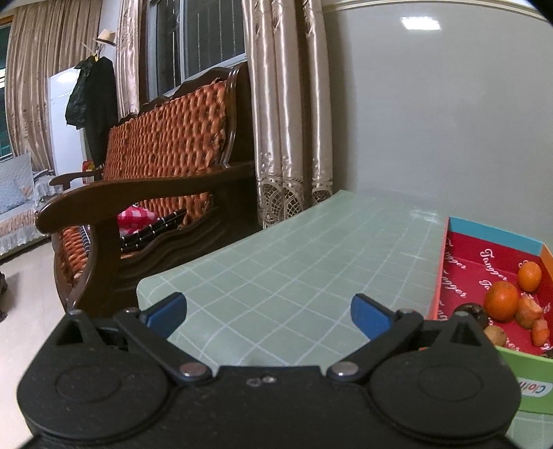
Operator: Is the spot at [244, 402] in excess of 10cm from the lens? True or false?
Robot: False
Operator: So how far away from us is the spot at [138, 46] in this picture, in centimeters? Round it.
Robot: 126
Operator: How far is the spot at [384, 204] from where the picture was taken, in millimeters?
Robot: 530
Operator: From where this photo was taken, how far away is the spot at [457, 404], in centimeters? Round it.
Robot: 4
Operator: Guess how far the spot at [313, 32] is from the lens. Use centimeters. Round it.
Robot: 49
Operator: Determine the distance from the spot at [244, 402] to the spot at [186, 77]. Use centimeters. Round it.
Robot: 147
